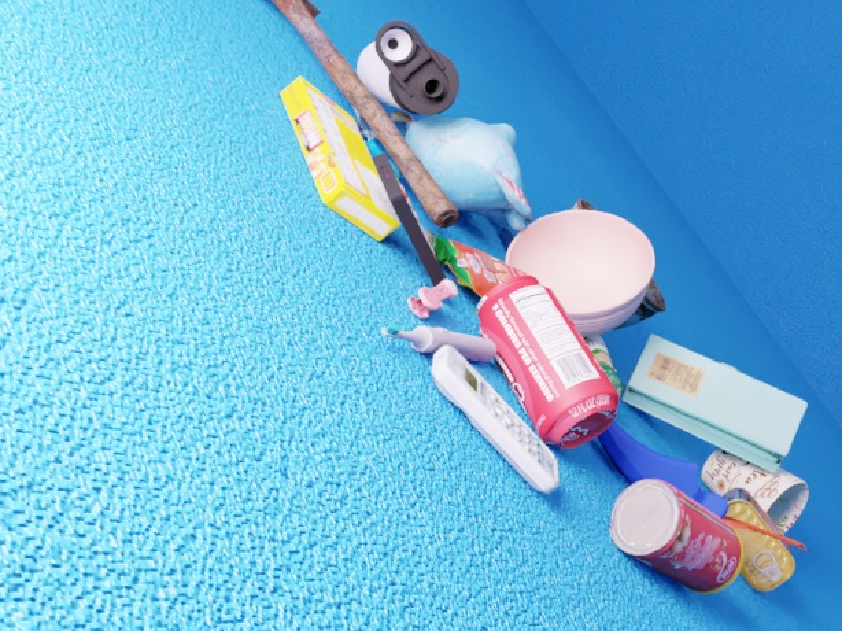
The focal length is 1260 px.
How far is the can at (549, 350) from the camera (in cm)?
107.2
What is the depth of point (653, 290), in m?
1.386
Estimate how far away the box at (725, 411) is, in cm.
138.0
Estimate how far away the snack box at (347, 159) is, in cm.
106.5
